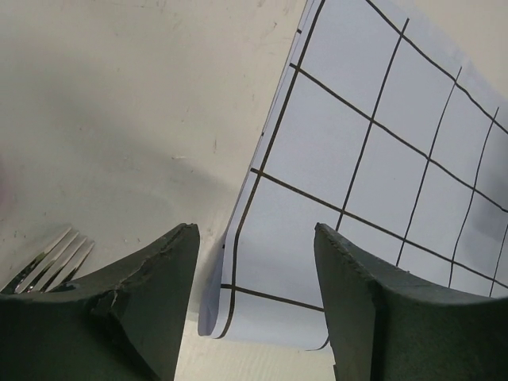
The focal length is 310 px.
Q: how far is the fork away from the gripper tips
(in centimetres) A rough figure will do.
A: 11 centimeters
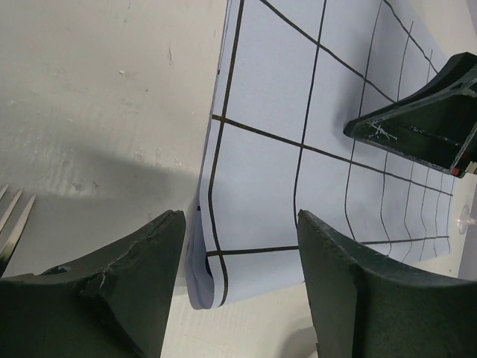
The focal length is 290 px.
Q: how far is the fork away from the gripper tips
(in centimetres) A rough figure will do.
A: 10 centimeters
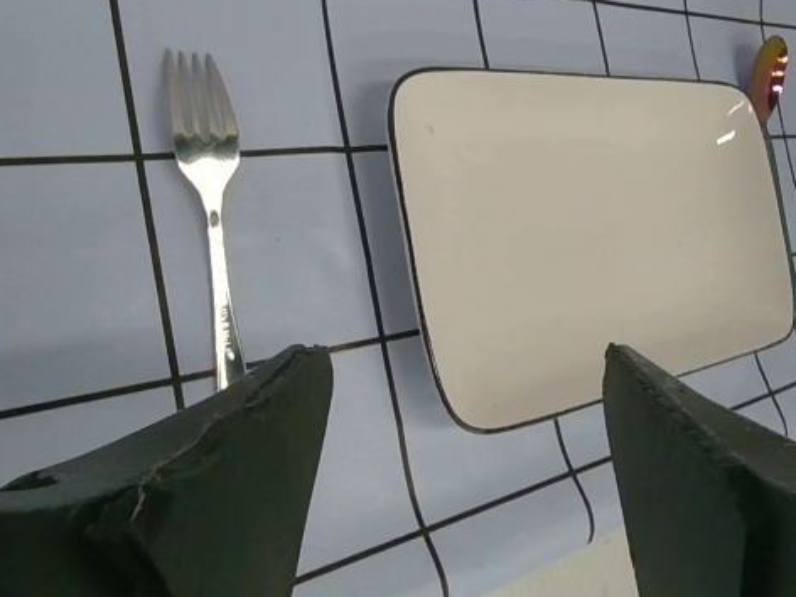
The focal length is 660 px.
Q: how far is the plate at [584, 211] away from the gripper tips
(in centimetres) A rough figure will do.
A: 21 centimeters
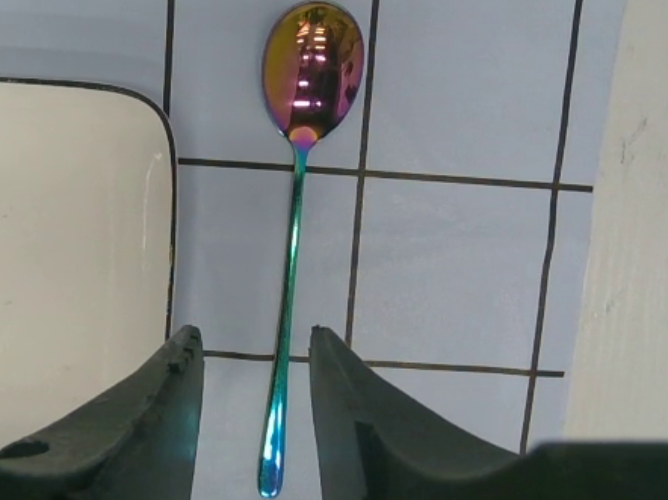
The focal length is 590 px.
Q: how far is the iridescent spoon away from the gripper tips
(in centimetres) A rough figure will do.
A: 12 centimeters
